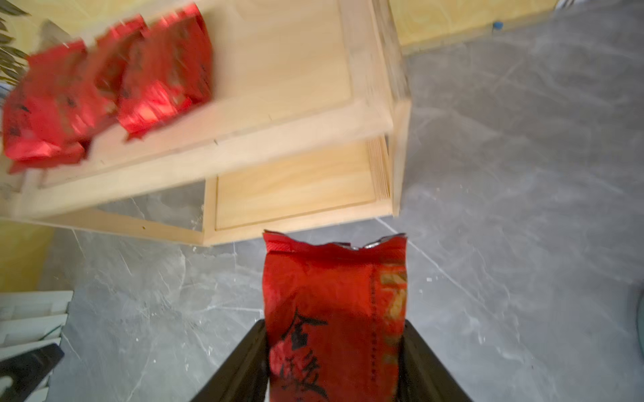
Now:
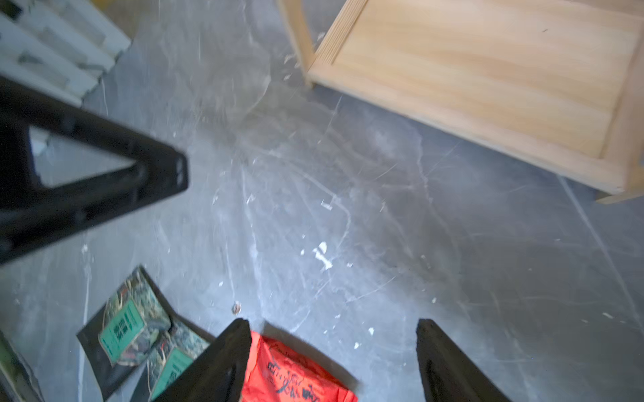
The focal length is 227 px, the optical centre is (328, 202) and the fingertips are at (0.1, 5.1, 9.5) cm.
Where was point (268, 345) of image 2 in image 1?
out of view
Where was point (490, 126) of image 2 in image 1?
[317, 214]
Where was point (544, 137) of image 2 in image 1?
[345, 204]
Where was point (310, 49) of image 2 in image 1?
[196, 234]
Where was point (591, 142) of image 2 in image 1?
[368, 192]
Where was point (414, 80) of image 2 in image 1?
[266, 211]
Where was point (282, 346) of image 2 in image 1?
out of view
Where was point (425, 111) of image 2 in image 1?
[279, 229]
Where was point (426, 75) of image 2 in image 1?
[271, 204]
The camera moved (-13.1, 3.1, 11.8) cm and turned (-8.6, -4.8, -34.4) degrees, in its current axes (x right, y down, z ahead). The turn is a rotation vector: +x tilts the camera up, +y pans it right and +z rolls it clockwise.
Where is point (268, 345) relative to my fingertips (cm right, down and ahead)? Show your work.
In image 1: out of view, so can't triangulate
Estimated depth ≈ 19.7 cm
Right of the camera ≈ -5.3 cm
Down from the camera ≈ 11.7 cm
Offset = (right, down, depth) − fingertips = (-5.3, 11.7, 19.7) − (0.1, 5.1, 9.5) = (-5.4, 6.6, 10.2) cm
Is that point where the fingertips would close? no
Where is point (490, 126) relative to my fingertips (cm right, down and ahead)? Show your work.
In image 1: (317, 214)
Lens distortion: small
Corrected for the turn = (317, 214) rotated by (8.6, 4.8, 34.4) degrees = (340, 179)
Disparity in x = 340 − 490 = -150 px
Pixels from centre = 340 − 328 = 12 px
Depth = (focal length × move right − pixels from centre × move ahead) / disparity = (227 × (-13.1) − 12 × 11.8) / (-150) = (-2973.7 − 141.6) / (-150) = -3115.3 / (-150) = 20.8 cm
Right of the camera ≈ 14.8 cm
Down from the camera ≈ -6.5 cm
Offset = (right, down, depth) − fingertips = (14.8, -6.5, 20.8) − (0.1, 5.1, 9.5) = (14.7, -11.6, 11.3) cm
Is that point where the fingertips would close? no
